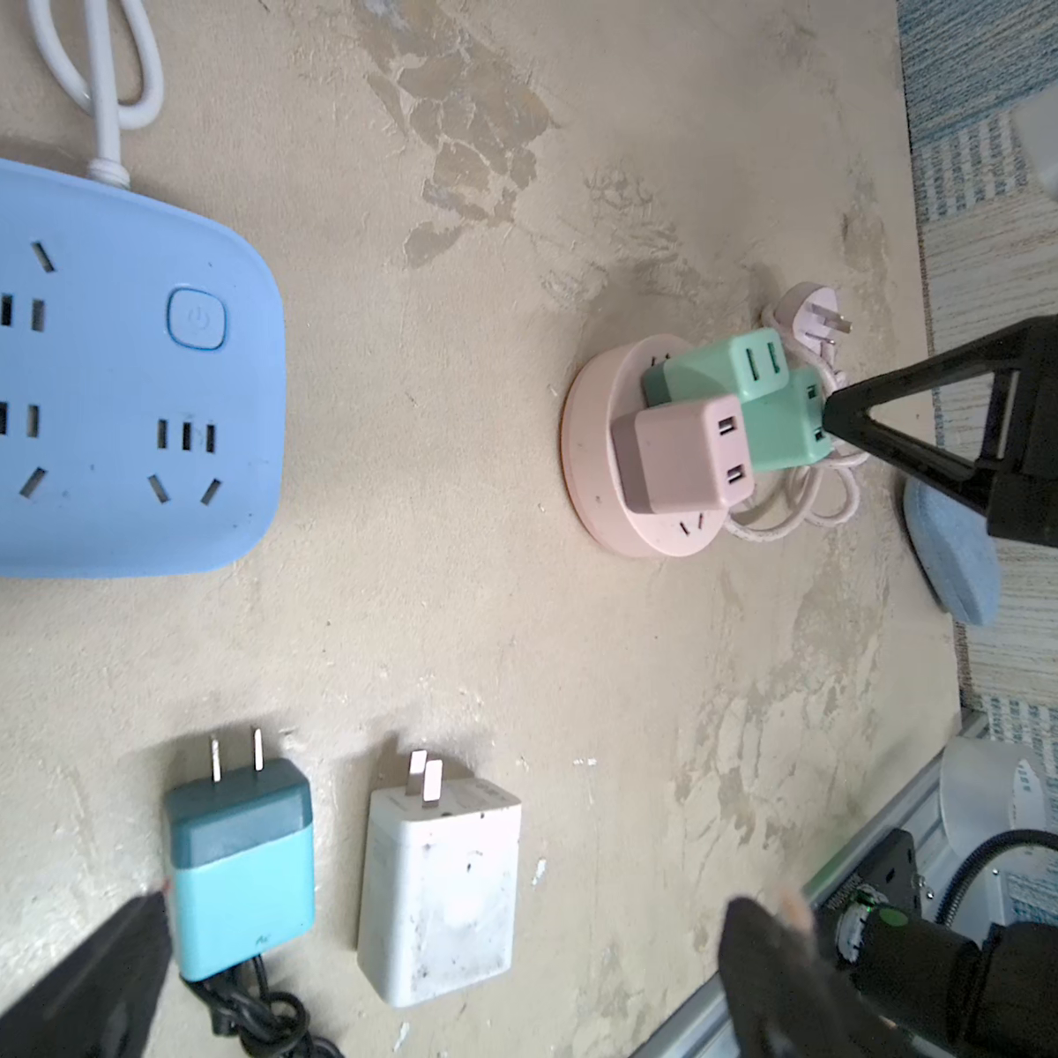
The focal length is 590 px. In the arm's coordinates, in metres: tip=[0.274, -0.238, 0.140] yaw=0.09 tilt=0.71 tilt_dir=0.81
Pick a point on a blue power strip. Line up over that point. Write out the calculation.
Blue power strip: at (63, 366)
Where the gripper would land: (252, 668)
Gap right in the picture ≈ -0.052 m
Gap up in the picture ≈ 0.083 m
Picture right, in the arm's axes = (cos(yaw), sin(yaw)) = (cos(0.09), sin(0.09)) = (0.996, 0.090)
Picture up, in the arm's axes = (-sin(yaw), cos(yaw)) = (-0.090, 0.996)
Move = gap right × picture right + gap up × picture up = -0.052 × (0.996, 0.090) + 0.083 × (-0.090, 0.996) = (-0.059, 0.078) m
Goal = tip + move = (0.274, -0.238) + (-0.059, 0.078) = (0.215, -0.160) m
Length of the move = √((-0.059)² + 0.078²) = 0.098 m
Lined up already (within 0.02 m)? 0.098 ≥ 0.02, so no
